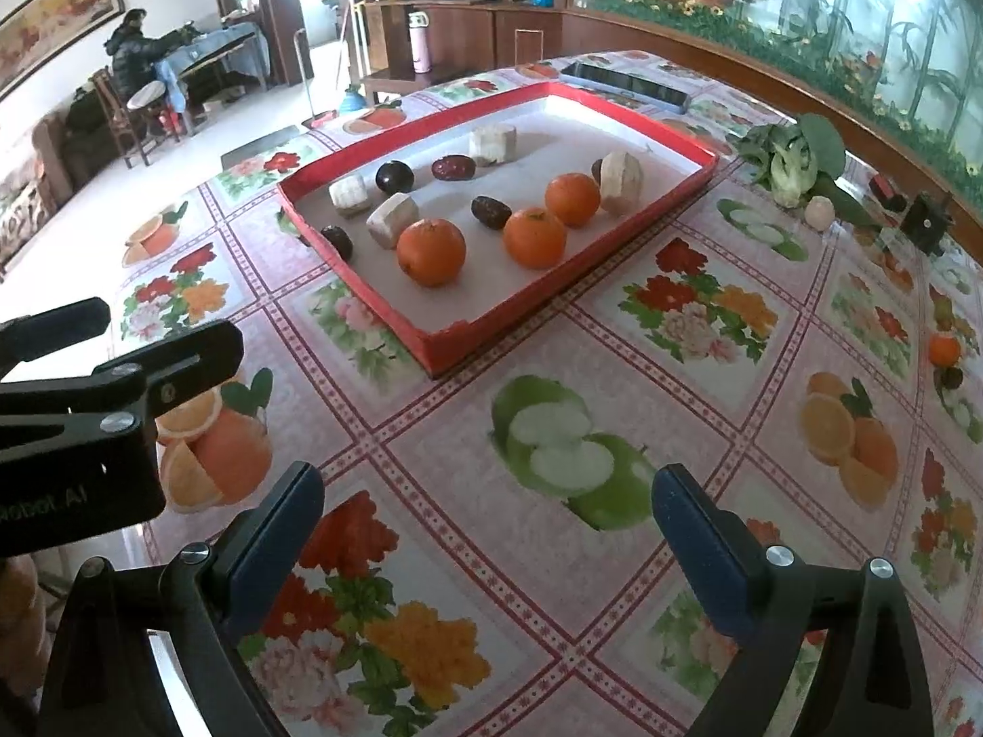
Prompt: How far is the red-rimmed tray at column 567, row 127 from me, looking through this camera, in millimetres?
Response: 347 millimetres

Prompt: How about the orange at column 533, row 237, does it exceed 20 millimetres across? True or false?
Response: true

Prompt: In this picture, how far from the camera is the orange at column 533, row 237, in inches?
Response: 8.5 inches

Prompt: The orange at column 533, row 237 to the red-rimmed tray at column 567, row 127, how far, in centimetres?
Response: 20.5 centimetres

